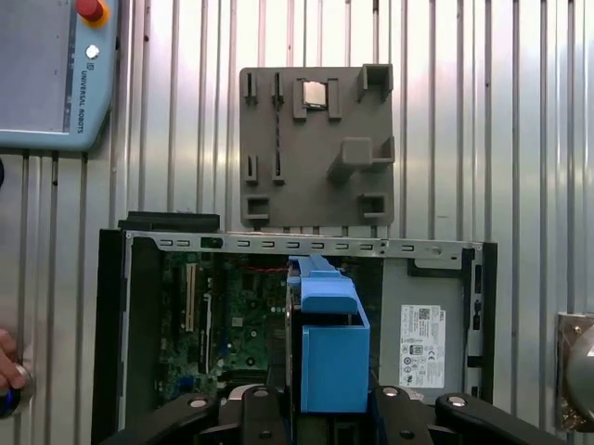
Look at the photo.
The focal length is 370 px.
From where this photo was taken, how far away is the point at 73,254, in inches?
20 inches
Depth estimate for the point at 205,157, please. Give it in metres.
0.51 metres
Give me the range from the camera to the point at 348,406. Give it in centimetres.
11 centimetres
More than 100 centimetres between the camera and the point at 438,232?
no
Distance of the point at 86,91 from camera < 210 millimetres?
no
